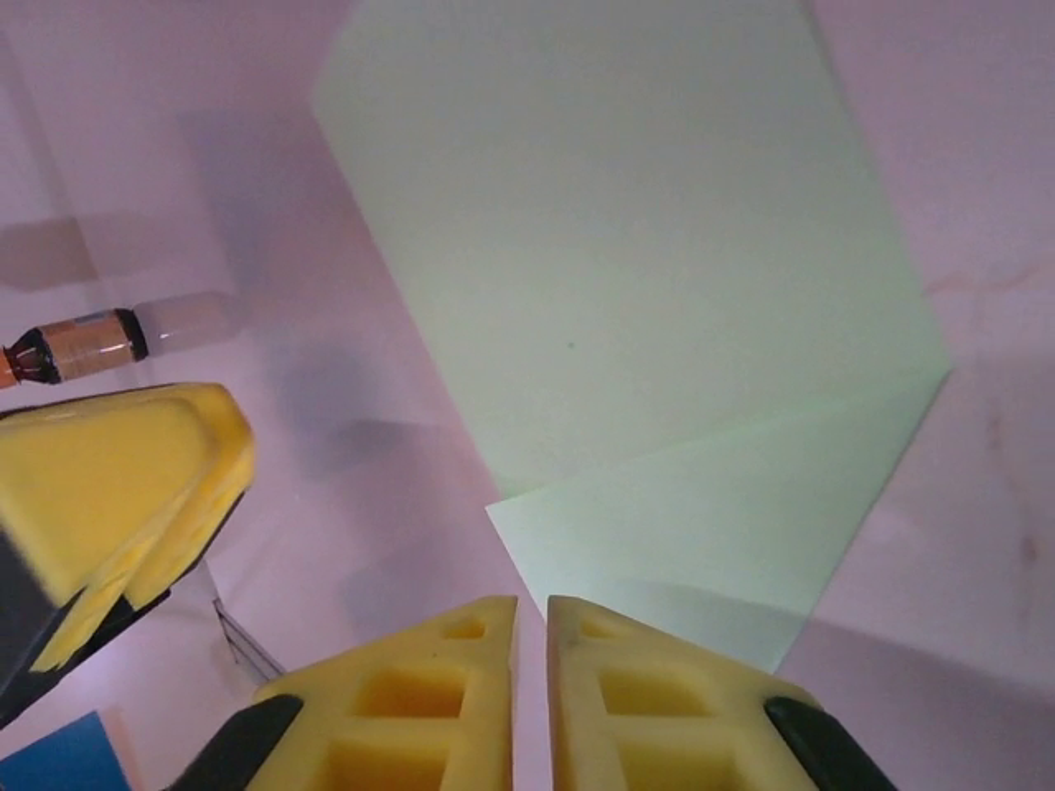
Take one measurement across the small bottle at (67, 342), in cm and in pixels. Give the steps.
True size: about 4.2 cm
Endpoints: (63, 322), (76, 378)
Size in pixels = sqrt((76 - 63)^2 + (378 - 322)^2) = 57 px
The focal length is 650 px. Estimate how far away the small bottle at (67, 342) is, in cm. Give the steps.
Depth = focal length * true size / size in pixels = 650 * 4.2 / 57 = 47.9 cm
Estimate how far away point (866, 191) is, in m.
0.082
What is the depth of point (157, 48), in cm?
26.8
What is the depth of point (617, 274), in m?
0.118
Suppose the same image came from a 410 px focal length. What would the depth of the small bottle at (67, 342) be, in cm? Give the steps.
Depth = focal length * true size / size in pixels = 410 * 4.2 / 57 = 30.2 cm
